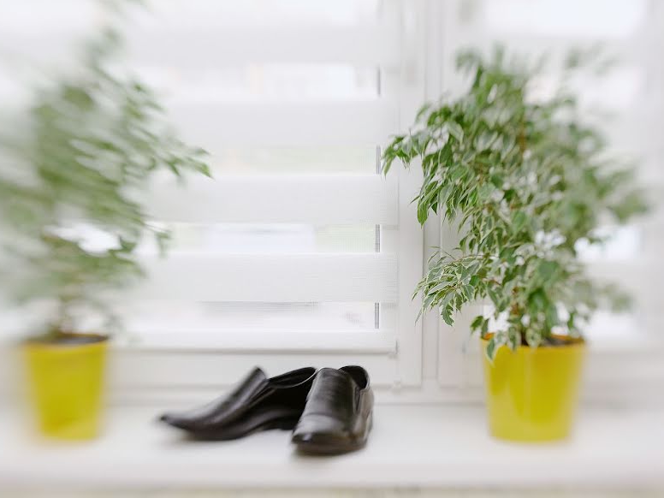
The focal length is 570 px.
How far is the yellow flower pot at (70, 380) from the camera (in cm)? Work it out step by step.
Opposite edges: (69, 333), (69, 440)
True size parallel to the image plane ≈ 14.7 cm
Apparent size = 440 - 333 = 107 px
Depth = focal length × true size / apparent size = 570 × 14.7 / 107 = 78.3 cm
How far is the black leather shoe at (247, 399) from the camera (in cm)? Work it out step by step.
Opposite edges: (158, 420), (311, 386)
True size parallel to the image plane ≈ 24.8 cm
Apparent size = √((311 - 158)² + (420 - 386)²) = 157 px
Depth = focal length × true size / apparent size = 570 × 24.8 / 157 = 90.0 cm
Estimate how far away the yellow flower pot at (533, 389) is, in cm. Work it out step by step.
Opposite edges: (557, 337), (557, 441)
True size parallel to the image plane ≈ 14.9 cm
Apparent size = 441 - 337 = 104 px
Depth = focal length × true size / apparent size = 570 × 14.9 / 104 = 81.7 cm
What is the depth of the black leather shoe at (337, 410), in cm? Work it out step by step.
Opposite edges: (330, 367), (330, 455)
True size parallel to the image plane ≈ 12.7 cm
Apparent size = 455 - 367 = 88 px
Depth = focal length × true size / apparent size = 570 × 12.7 / 88 = 82.3 cm
